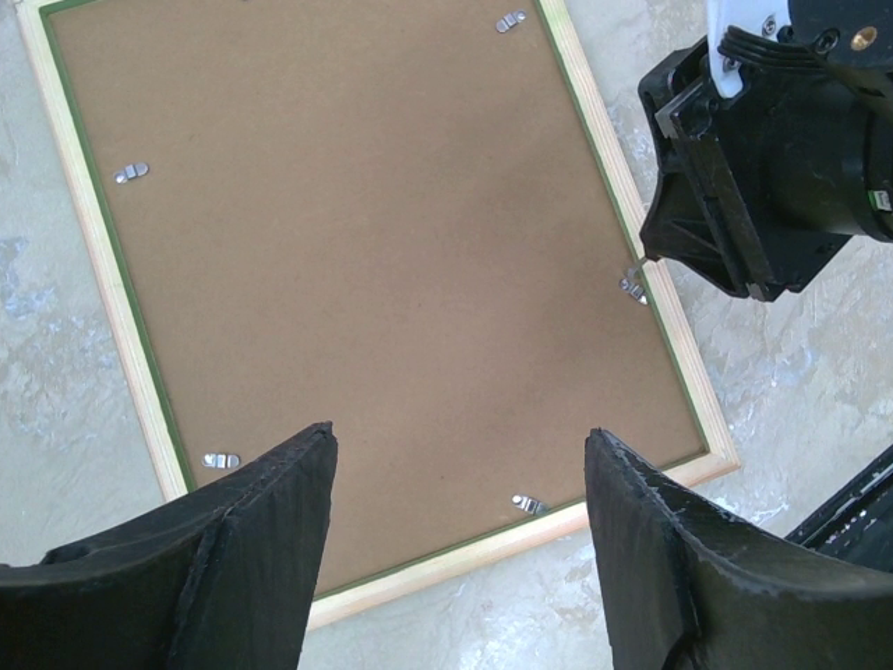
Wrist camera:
Relative to the gripper, the small metal fastener seen at (137, 168) is on the left.
The distance from the fingertips to the small metal clip seen at (211, 459) is 10.8 inches.
